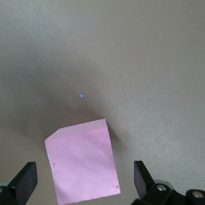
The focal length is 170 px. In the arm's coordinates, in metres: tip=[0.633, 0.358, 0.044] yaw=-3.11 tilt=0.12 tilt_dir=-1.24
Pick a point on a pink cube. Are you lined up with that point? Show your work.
Pink cube: pixel (83, 168)
Spot straight below the gripper: (85, 163)
Gap right in the picture ≈ -0.001 m
Gap up in the picture ≈ 0.000 m
Picture right, in the arm's axes = (cos(yaw), sin(yaw)) = (cos(-3.11), sin(-3.11)) = (-1.000, -0.032)
Picture up, in the arm's axes = (-sin(yaw), cos(yaw)) = (0.032, -1.000)
Move = gap right · picture right + gap up · picture up = -0.001 · (-1.000, -0.032) + 0.000 · (0.032, -1.000) = (0.001, 0.000) m
New position = tip + move = (0.633, 0.358) + (0.001, 0.000) = (0.634, 0.358) m
Distance to move = √(0.001² + 0.000²) = 0.001 m
Lined up (within 0.02 m)? 0.001 < 0.02, so yes
